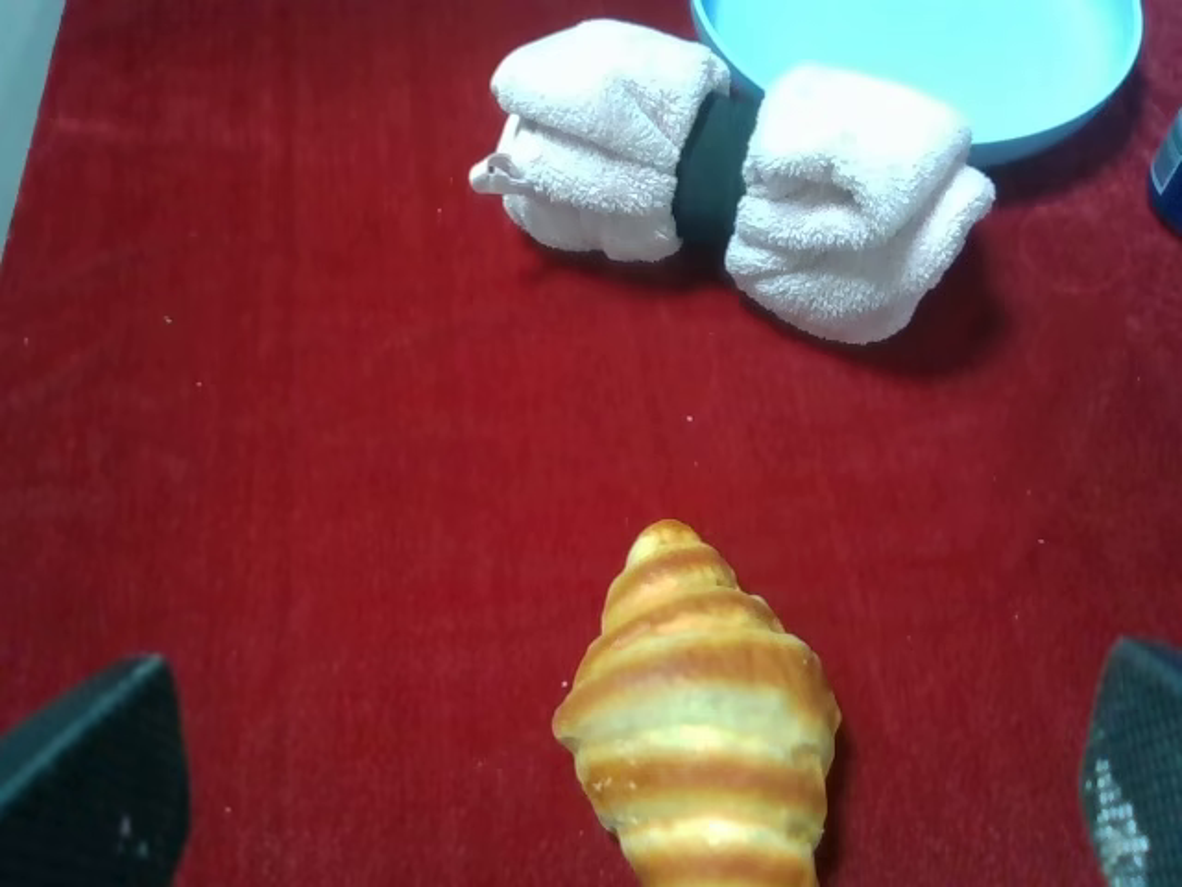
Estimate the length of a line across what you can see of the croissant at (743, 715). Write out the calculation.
True size ~ 8.2 cm
Edges: (572, 691), (837, 729)
Size in the image = sqrt((837 - 572)**2 + (729 - 691)**2) = 268 px
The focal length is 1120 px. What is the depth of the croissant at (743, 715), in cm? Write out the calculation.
Depth = focal length * true size / size in the image = 1120 * 8.2 / 268 = 34.3 cm
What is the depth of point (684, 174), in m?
0.435
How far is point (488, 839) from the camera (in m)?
0.354
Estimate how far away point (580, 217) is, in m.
0.444
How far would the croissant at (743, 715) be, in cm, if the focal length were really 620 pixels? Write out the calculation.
Depth = focal length * true size / size in the image = 620 * 8.2 / 268 = 19.0 cm
